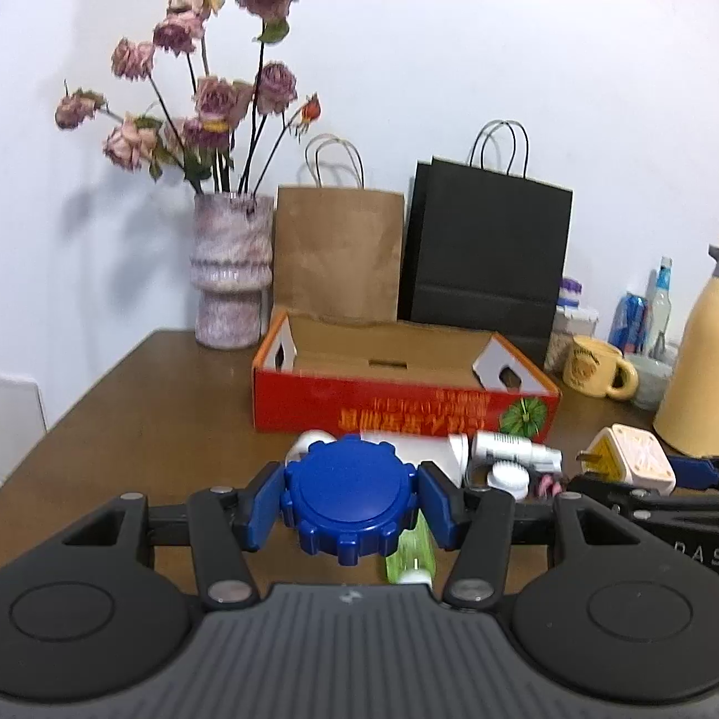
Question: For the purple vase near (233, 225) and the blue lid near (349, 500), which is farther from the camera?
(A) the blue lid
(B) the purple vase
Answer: (B) the purple vase

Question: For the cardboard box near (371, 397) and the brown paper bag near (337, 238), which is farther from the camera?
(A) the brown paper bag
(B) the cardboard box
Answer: (A) the brown paper bag

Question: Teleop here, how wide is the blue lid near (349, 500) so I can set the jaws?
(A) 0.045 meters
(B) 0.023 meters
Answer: (A) 0.045 meters

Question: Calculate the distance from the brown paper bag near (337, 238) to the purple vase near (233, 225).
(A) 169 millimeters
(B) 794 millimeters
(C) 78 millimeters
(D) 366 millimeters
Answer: (A) 169 millimeters

